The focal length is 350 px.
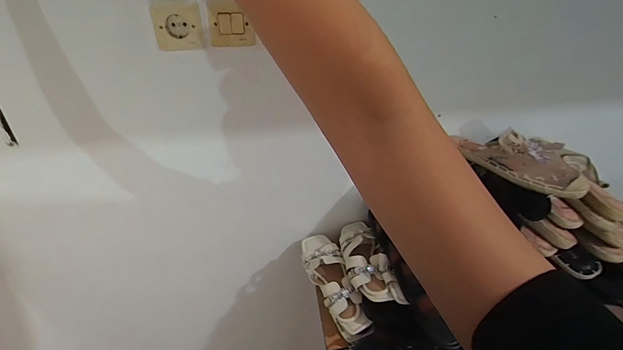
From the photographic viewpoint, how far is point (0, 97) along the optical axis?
621mm

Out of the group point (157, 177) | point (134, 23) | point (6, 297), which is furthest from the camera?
point (6, 297)

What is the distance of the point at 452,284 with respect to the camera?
0.218 metres

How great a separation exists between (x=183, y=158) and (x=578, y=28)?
0.754m

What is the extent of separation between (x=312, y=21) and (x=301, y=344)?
4.093ft

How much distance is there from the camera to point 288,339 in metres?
1.217

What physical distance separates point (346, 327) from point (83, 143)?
66.2 cm

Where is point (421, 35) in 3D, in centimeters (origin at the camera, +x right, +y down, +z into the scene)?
(23.3, -29.6, 73.6)

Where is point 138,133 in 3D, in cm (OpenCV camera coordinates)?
(-34.8, -8.3, 69.9)

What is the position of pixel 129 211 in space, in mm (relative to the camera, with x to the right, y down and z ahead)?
(-434, 87, 828)

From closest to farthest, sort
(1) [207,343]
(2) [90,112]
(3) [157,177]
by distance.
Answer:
1. (2) [90,112]
2. (3) [157,177]
3. (1) [207,343]

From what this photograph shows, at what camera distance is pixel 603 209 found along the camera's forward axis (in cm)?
66.8

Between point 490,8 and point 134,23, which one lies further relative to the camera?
point 490,8

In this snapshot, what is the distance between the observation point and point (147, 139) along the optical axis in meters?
0.710

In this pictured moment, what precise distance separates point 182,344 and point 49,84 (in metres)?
0.946

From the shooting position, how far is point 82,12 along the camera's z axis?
56.2cm

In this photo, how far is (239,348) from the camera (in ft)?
4.069

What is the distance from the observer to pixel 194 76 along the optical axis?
0.643m

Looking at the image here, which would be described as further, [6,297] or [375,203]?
[6,297]

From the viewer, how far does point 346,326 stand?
0.751 m

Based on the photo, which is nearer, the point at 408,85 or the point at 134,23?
the point at 408,85

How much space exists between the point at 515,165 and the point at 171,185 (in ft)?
2.380
